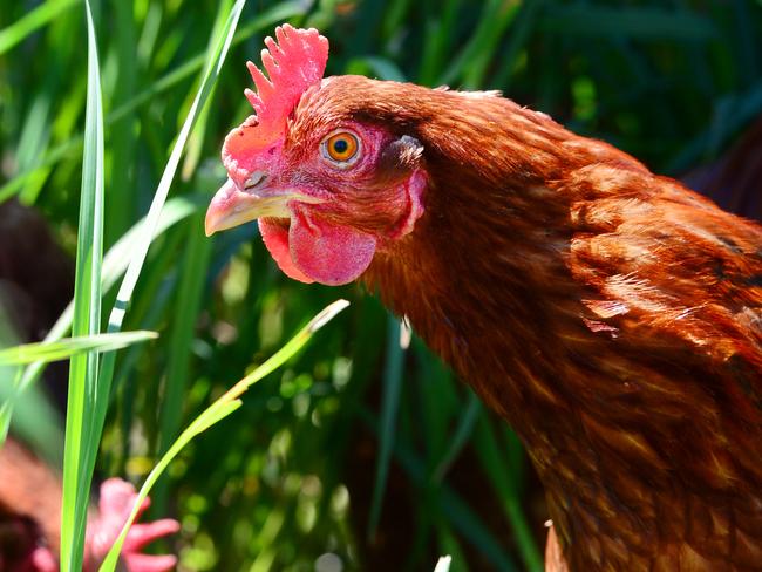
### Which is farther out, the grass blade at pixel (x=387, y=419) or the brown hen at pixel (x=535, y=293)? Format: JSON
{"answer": "grass blade"}

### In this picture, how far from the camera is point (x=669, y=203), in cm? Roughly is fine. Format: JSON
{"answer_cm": 57}

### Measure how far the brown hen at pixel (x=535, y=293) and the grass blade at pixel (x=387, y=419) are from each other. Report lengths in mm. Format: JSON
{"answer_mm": 234}

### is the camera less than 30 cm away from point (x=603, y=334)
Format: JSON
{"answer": false}

